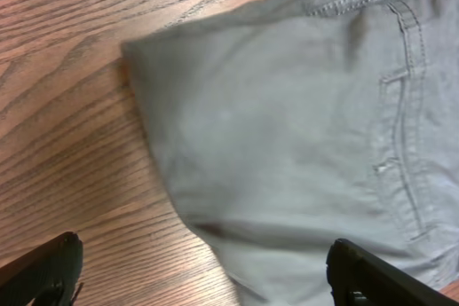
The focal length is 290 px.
To fix the centring error on the pocket at pixel (394, 191), should the camera be rotated left or right?
Right
Would packing the pocket at pixel (394, 191) away shrink the tally of items right of the gripper in the camera's view?
Yes
